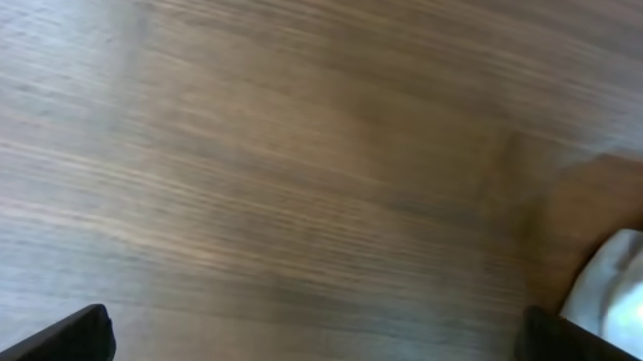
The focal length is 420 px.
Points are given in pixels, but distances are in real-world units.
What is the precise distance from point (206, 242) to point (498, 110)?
14.6cm

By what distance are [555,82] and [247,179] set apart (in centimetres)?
14.9

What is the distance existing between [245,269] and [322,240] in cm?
3.8

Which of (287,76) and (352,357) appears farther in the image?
(352,357)

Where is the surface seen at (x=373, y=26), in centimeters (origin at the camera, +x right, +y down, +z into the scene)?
(2.1, -6.4, 17.3)

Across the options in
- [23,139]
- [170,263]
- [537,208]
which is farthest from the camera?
[537,208]

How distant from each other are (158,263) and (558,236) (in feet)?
0.652

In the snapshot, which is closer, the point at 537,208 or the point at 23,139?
the point at 23,139

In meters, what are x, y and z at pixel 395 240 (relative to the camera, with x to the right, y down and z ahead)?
(0.035, 0.028, 0.202)

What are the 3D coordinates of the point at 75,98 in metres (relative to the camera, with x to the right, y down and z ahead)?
(-0.095, -0.031, 0.160)

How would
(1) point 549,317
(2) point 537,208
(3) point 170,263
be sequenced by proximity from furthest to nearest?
(2) point 537,208 → (3) point 170,263 → (1) point 549,317

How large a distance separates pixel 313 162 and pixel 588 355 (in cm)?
12.8

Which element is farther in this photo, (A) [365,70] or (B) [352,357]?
(B) [352,357]

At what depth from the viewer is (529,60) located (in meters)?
0.190

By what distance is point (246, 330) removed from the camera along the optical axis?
0.201 meters

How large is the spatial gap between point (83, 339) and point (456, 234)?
0.554 ft

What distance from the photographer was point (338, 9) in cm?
16.9

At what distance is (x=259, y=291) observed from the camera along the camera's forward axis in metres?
0.197

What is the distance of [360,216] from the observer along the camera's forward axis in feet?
0.642

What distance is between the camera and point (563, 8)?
18.6 cm

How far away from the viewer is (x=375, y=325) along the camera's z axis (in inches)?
8.41

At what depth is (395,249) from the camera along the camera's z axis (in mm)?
204

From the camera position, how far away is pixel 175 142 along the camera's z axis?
0.171 meters
